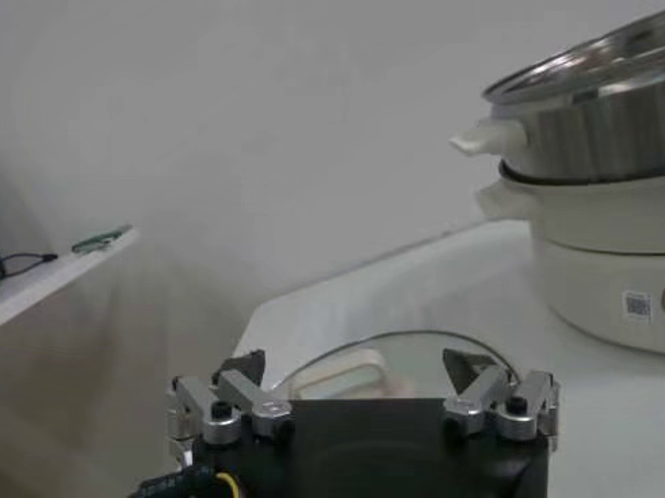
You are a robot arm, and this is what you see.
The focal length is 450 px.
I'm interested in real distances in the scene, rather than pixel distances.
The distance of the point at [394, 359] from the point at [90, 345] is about 680 mm.
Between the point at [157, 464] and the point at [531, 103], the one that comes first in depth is the point at [531, 103].
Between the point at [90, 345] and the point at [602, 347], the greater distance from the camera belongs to the point at [90, 345].
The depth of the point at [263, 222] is 756 mm.
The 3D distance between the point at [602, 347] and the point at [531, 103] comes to 206 mm.
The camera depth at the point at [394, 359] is 460 mm.
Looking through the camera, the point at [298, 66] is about 677 mm away.
